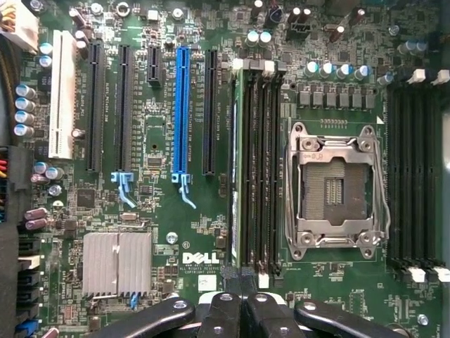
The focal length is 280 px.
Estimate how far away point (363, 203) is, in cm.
21.1
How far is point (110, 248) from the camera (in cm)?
18.7
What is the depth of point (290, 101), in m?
0.211
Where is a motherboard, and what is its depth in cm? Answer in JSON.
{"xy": [208, 139], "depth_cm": 20.1}
